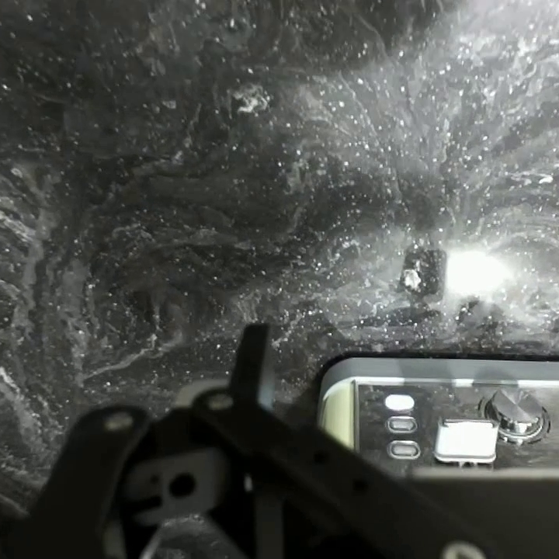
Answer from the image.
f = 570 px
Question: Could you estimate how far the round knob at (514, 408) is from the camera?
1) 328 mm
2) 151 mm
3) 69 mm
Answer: 1

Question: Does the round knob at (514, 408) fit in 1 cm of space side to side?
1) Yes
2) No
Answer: 2

